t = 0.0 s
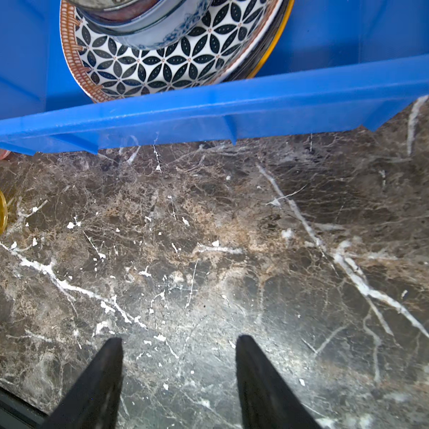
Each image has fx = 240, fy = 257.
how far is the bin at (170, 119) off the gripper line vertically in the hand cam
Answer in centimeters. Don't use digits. up: seven centimetres
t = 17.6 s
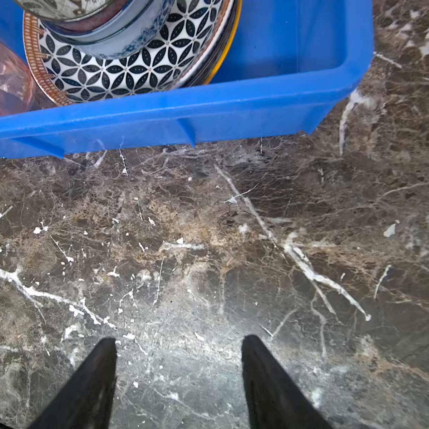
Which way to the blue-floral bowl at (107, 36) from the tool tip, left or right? left
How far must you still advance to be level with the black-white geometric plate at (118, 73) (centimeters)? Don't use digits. twenty centimetres
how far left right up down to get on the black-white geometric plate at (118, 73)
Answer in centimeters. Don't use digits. left: six centimetres, then up: nine centimetres
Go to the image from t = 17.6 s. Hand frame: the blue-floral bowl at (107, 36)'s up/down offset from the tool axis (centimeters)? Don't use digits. up: eleven centimetres
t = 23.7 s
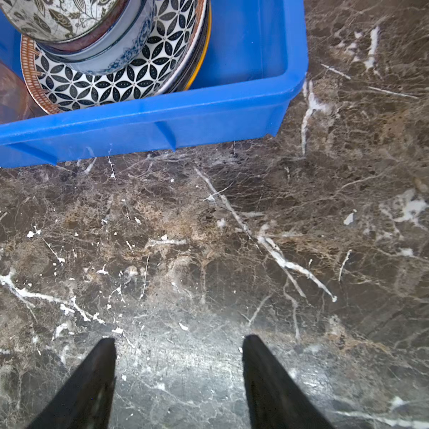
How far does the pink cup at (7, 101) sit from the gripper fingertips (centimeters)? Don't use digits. twenty-seven centimetres
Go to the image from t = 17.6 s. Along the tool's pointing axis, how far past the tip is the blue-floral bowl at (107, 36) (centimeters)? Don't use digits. fourteen centimetres
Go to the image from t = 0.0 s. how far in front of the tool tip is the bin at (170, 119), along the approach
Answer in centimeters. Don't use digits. nine centimetres
